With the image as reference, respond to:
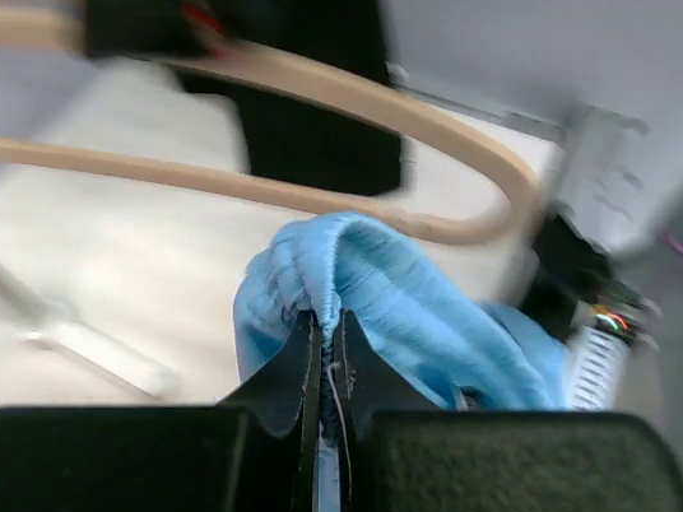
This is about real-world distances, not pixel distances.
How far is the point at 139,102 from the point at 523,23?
1.912ft

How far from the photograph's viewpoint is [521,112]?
762 millimetres

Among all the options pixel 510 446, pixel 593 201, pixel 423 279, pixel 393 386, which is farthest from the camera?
pixel 593 201

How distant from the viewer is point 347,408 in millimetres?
77

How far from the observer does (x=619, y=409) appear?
513mm

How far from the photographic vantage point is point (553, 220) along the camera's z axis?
47.9cm

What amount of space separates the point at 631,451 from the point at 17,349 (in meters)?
0.69

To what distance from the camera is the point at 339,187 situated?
2.191ft

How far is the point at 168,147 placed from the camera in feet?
2.41

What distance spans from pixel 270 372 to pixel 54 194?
736mm

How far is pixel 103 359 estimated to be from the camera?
1.817 ft

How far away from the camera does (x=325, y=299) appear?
0.13 m

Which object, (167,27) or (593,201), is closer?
(167,27)

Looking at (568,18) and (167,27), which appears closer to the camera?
(167,27)

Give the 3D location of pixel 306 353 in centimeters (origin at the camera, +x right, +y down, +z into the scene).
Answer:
(-0.7, 2.1, 10.5)

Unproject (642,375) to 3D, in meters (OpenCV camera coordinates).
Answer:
(0.324, 0.128, 0.529)

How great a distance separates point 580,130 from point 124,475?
784 mm
